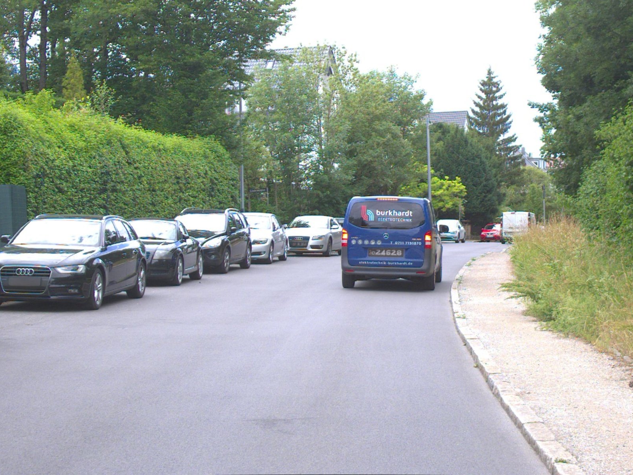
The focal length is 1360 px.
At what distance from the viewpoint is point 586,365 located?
13.0 metres

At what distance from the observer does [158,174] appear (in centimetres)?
3762

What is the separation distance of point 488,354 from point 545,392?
9.81 feet

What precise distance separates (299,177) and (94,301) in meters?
54.2

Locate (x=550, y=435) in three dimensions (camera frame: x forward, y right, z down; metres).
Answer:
(8.95, 1.55, 1.30)

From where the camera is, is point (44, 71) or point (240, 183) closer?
point (240, 183)

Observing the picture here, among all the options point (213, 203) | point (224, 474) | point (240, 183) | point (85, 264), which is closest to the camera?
point (224, 474)

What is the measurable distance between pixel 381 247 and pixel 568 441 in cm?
1735

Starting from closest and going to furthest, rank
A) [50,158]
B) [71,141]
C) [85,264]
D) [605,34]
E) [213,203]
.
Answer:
[85,264]
[50,158]
[71,141]
[605,34]
[213,203]

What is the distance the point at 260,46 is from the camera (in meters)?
52.3

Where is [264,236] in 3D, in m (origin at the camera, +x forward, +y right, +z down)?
(37.19, -1.43, -0.02)

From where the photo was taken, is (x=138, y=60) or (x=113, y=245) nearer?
(x=113, y=245)

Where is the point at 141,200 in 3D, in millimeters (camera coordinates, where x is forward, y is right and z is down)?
(35841, -4632, -964)

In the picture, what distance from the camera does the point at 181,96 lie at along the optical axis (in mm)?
49141

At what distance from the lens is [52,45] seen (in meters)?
52.5

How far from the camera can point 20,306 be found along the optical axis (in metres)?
21.0

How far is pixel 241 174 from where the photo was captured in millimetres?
47519

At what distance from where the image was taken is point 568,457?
8.26 m

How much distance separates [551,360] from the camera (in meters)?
13.6

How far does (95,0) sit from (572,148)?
2133 cm

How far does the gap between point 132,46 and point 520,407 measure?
41872mm

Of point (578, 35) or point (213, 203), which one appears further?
point (213, 203)

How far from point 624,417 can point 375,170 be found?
224ft
